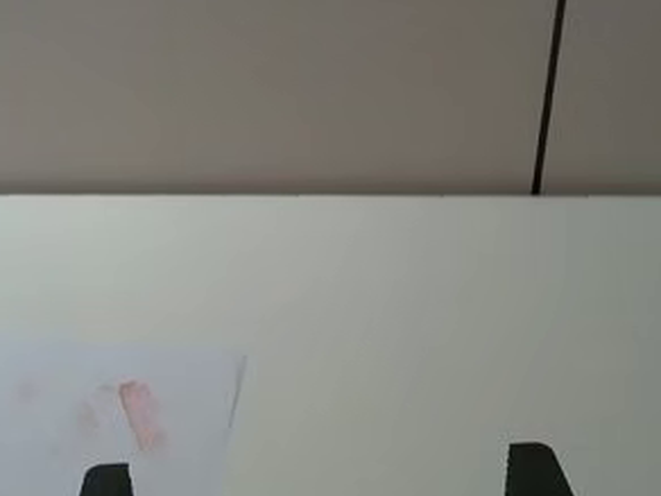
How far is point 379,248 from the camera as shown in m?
0.47

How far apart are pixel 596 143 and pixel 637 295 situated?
0.09 m

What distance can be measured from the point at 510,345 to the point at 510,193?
118 mm

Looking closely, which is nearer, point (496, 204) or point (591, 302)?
point (591, 302)

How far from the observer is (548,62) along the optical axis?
0.45 meters

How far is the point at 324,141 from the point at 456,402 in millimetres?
169

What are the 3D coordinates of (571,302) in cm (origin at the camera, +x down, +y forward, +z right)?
(2.6, 43.2, 11.5)

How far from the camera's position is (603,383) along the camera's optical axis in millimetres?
394

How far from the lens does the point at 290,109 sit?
1.562ft

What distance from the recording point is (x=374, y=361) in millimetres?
406

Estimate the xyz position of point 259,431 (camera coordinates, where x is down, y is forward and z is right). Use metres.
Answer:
(0.078, 0.377, -0.030)

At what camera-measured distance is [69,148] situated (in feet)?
1.64

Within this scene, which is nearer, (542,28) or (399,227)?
(542,28)

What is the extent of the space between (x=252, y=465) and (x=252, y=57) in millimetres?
209

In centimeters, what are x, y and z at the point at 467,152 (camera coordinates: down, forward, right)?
(-5.2, 48.8, 7.4)

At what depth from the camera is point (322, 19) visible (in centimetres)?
44.2

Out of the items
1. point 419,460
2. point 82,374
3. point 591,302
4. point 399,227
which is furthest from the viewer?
point 399,227

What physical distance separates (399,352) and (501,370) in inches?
1.82

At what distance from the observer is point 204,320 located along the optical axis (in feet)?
1.40

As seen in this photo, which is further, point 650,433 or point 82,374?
point 82,374

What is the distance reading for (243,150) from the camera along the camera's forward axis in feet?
1.62

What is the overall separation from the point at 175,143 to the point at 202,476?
204 millimetres

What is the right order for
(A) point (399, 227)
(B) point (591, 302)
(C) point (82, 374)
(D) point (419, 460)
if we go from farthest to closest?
1. (A) point (399, 227)
2. (B) point (591, 302)
3. (C) point (82, 374)
4. (D) point (419, 460)
